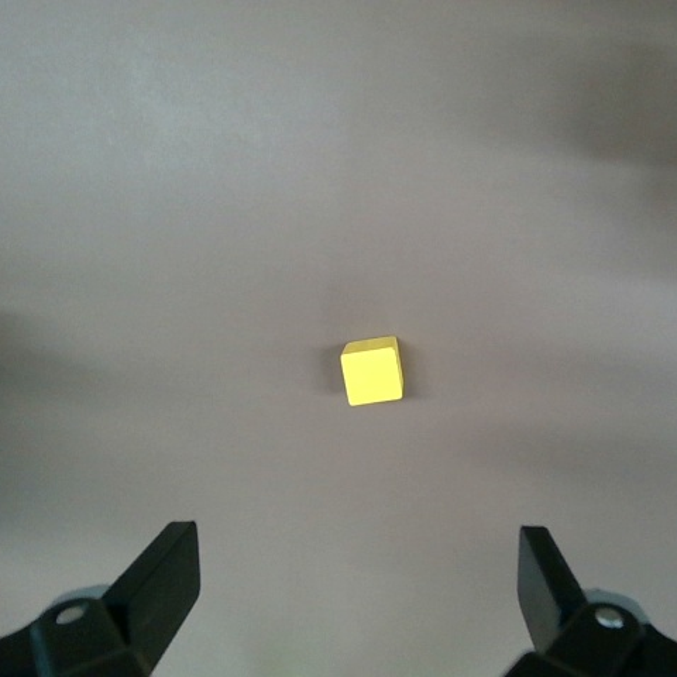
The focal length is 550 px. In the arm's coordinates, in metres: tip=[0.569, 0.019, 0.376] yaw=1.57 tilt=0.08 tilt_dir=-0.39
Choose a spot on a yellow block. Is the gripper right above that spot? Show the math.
Yellow block: pixel (373, 370)
Spot straight below the gripper: (397, 327)
Offset right in the picture ≈ -0.020 m
Offset up in the picture ≈ -0.030 m
Picture right, in the arm's axes = (cos(yaw), sin(yaw)) = (cos(1.57), sin(1.57)) = (0.001, 1.000)
Picture up, in the arm's axes = (-sin(yaw), cos(yaw)) = (-1.000, 0.001)
Move = offset right · picture right + offset up · picture up = -0.020 · (0.001, 1.000) + (-0.030) · (-1.000, 0.001) = (0.030, -0.020) m
New position = tip + move = (0.569, 0.019) + (0.030, -0.020) = (0.599, -0.001) m
Distance to move = √(0.030² + (-0.020)²) = 0.036 m
Lined up (within 0.02 m)? 0.036 ≥ 0.02, so no
